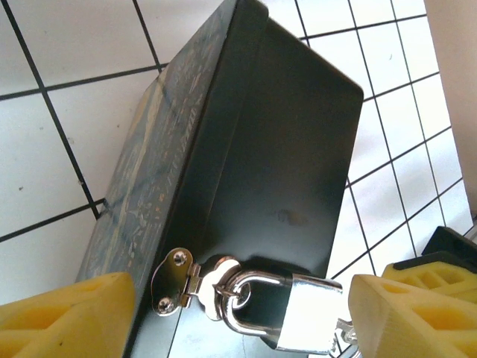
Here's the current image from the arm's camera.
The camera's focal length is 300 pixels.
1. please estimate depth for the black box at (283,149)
5.0 inches.
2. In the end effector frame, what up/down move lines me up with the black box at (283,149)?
Up 1.1 inches.
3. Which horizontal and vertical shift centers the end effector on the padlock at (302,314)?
Right 0.9 inches; down 1.0 inches.
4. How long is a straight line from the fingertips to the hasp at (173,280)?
1.0 inches.
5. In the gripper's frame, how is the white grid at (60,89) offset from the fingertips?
Left 5.8 inches; up 1.3 inches; forward 7.1 inches.
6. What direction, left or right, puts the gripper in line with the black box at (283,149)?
Right.
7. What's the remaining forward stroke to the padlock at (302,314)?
0.4 inches.
